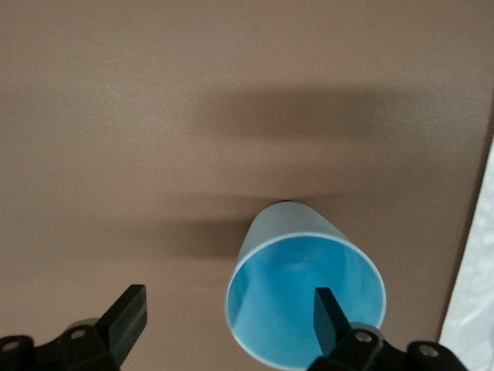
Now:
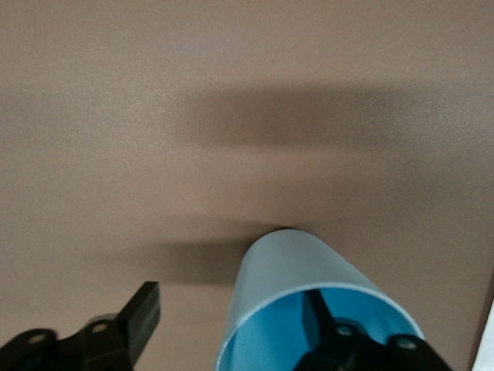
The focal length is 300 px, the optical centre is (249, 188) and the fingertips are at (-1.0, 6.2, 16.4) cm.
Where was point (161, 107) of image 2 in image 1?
[185, 99]
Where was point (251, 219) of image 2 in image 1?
[255, 194]
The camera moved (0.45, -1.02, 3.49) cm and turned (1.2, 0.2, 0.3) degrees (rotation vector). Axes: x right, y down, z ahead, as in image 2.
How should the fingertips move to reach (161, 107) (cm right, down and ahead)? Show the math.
In image 1: (185, 99)
Lens distortion: small
With the camera's turn undone = (185, 99) rotated by (-1.2, -0.2, -0.3) degrees = (184, 106)
Shift in x = 184 − 161 = 23 px
Pixels from centre = 184 − 249 = -65 px
Depth = (focal length × move right − pixels from centre × move ahead) / shift = (300 × 0.45 − (-65) × 3.49) / 23 = (135 − (-226.85)) / 23 = 361.85 / 23 = 15.7 cm
Right of the camera = (x − centre x) × depth / focal length = (161 − 249) × 15.7 / 300 = -4.6 cm
Down from the camera = (y − centre y) × depth / focal length = (107 − 188) × 15.7 / 300 = -4.2 cm
Offset = (right, down, depth) − fingertips = (-4.6, -4.2, 15.7) − (-1.0, 6.2, 16.4) = (-3.6, -10.4, -0.7) cm
Would closing now pinch that exact spot? no
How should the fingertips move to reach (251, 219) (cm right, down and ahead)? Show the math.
In image 1: (255, 194)
Lens distortion: small
With the camera's turn undone = (255, 194) rotated by (-1.2, -0.2, -0.3) degrees = (254, 200)
Shift in y = 200 − 219 = -19 px
Pixels from centre = 200 − 188 = 12 px
Depth = (focal length × move down − pixels from centre × move ahead) / shift = (300 × (-1.02) − 12 × 3.49) / (-19) = (-306 − 41.88) / (-19) = -347.88 / (-19) = 18.3 cm
Right of the camera = (x − centre x) × depth / focal length = (251 − 249) × 18.3 / 300 = 0.1 cm
Down from the camera = (y − centre y) × depth / focal length = (219 − 188) × 18.3 / 300 = 1.9 cm
Offset = (right, down, depth) − fingertips = (0.1, 1.9, 18.3) − (-1.0, 6.2, 16.4) = (1.1, -4.3, 1.9) cm
Would closing now pinch that exact spot? no
